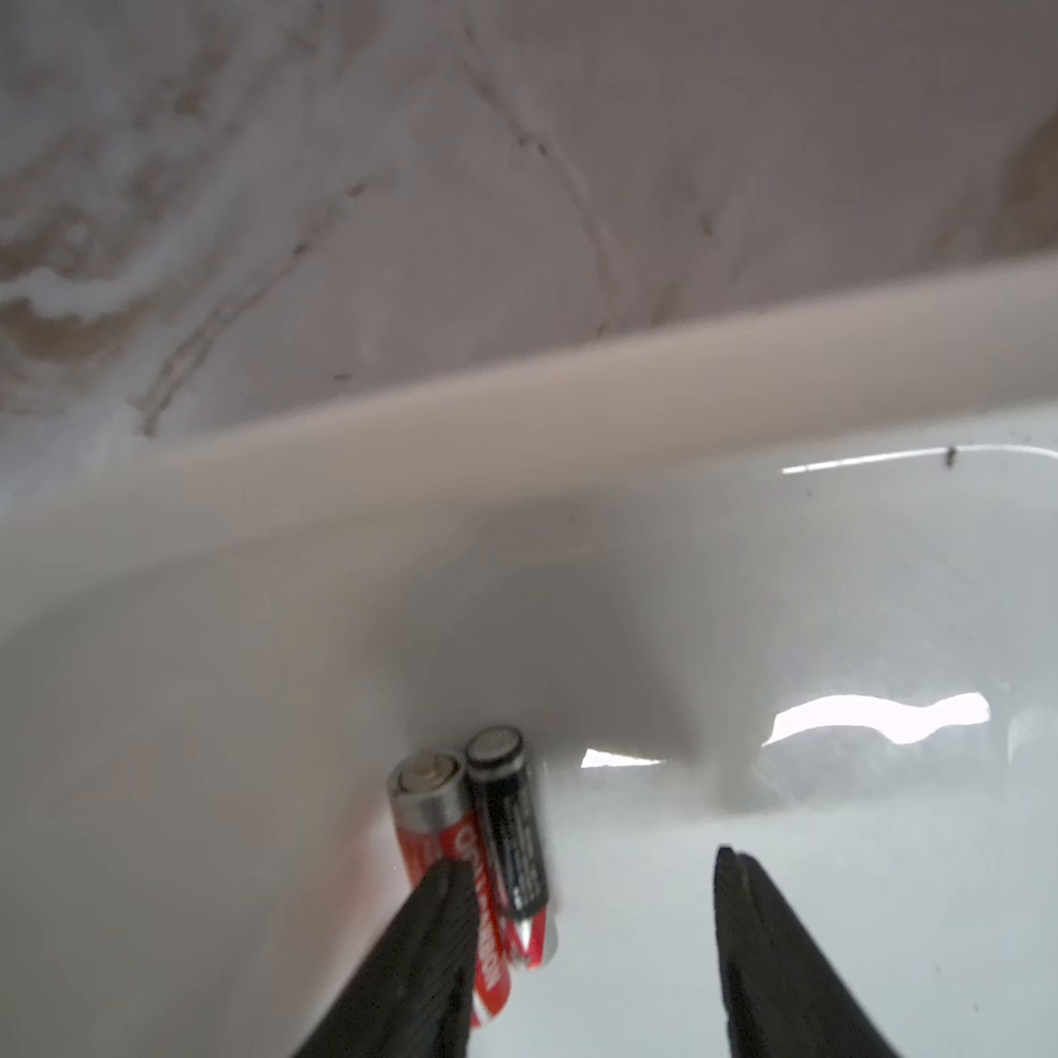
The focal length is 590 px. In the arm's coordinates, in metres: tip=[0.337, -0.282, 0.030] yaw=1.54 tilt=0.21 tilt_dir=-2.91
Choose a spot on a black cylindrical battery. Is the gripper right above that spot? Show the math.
Black cylindrical battery: at (513, 823)
Going straight down, the gripper lands at: (604, 815)
Gap right in the image ≈ -0.015 m
Gap up in the image ≈ 0.004 m
Image right, in the arm's axes = (cos(yaw), sin(yaw)) = (cos(1.54), sin(1.54)) = (0.031, 1.000)
Image up, in the arm's axes = (-sin(yaw), cos(yaw)) = (-1.000, 0.031)
Move = gap right × image right + gap up × image up = -0.015 × (0.031, 1.000) + 0.004 × (-1.000, 0.031) = (-0.004, -0.015) m
Target = tip + move = (0.337, -0.282) + (-0.004, -0.015) = (0.333, -0.297) m
Distance to move = √((-0.004)² + (-0.015)²) = 0.016 m
Lined up (within 0.02 m)? 0.016 < 0.02, so yes
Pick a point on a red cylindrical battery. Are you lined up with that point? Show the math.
Red cylindrical battery: at (434, 816)
Going straight down, the gripper lands at: (604, 815)
Gap right in the image ≈ -0.029 m
Gap up in the image ≈ 0.006 m
Image right, in the arm's axes = (cos(yaw), sin(yaw)) = (cos(1.54), sin(1.54)) = (0.031, 1.000)
Image up, in the arm's axes = (-sin(yaw), cos(yaw)) = (-1.000, 0.031)
Move = gap right × image right + gap up × image up = -0.029 × (0.031, 1.000) + 0.006 × (-1.000, 0.031) = (-0.007, -0.029) m
Target = tip + move = (0.337, -0.282) + (-0.007, -0.029) = (0.330, -0.311) m
Distance to move = √((-0.007)² + (-0.029)²) = 0.030 m
Lined up (within 0.02 m)? 0.030 ≥ 0.02, so no
